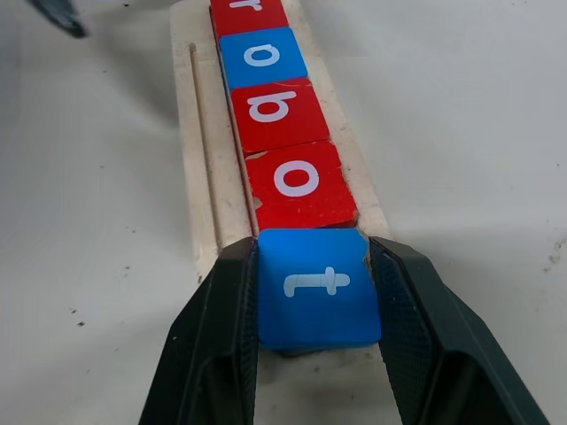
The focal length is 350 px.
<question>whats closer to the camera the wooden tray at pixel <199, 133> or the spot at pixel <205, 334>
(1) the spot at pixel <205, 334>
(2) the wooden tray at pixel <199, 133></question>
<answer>1</answer>
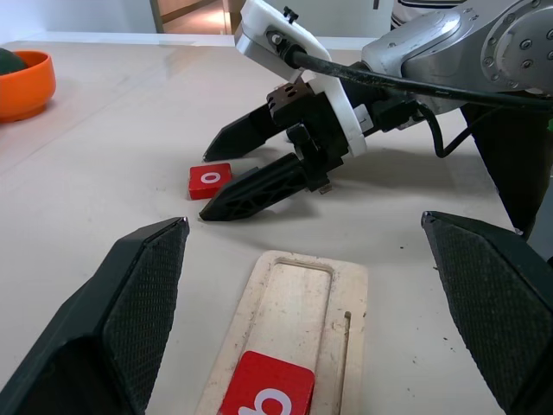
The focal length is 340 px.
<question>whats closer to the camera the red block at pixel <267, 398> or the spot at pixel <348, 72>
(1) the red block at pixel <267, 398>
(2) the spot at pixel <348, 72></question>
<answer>1</answer>
